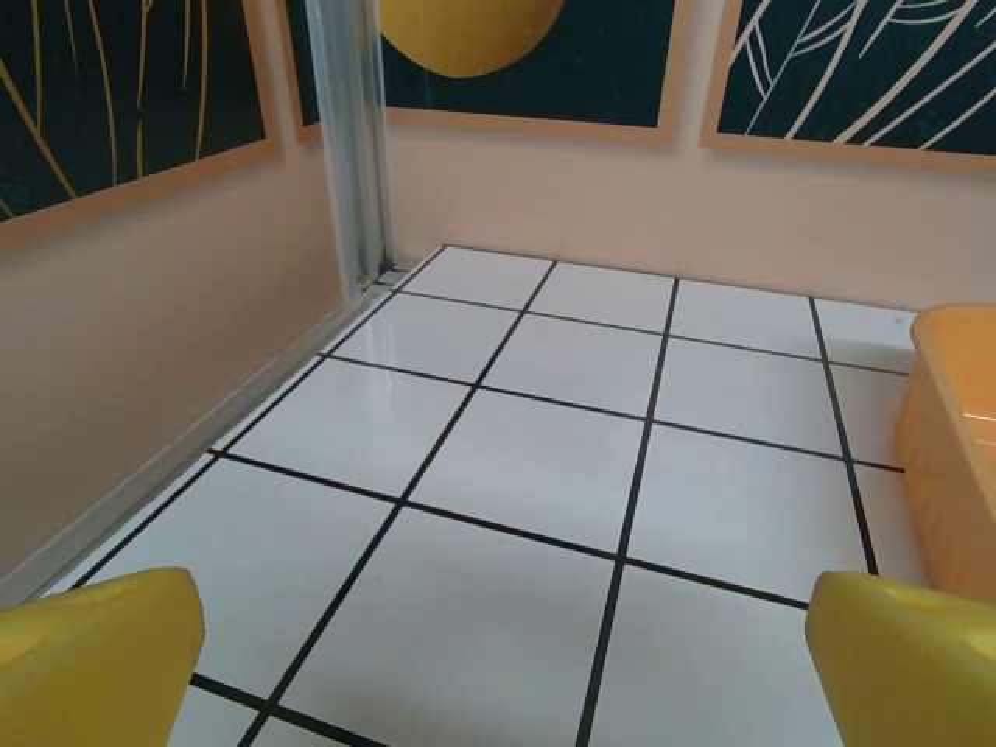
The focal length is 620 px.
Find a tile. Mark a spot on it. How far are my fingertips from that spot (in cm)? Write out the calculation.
Where the fingertips would meet: at (504, 601), depth ~ 9.4 cm
Tile: at (461, 638), depth ~ 22.2 cm
Ahead = object depth - fingertip depth = 22.2 - 9.4 = 12.8 cm
Right of the fingertips ~ -1.4 cm
Down from the fingertips ~ 6.0 cm
Straight-line distance = sqrt(ahead**2 + right**2 + down**2) = sqrt(12.8**2 + (-1.4)**2 + 6.0**2) = 14.2 cm
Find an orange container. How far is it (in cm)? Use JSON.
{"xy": [945, 428], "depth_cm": 23.3}
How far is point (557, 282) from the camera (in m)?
0.482
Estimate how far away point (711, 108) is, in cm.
42.4
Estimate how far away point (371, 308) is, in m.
0.439
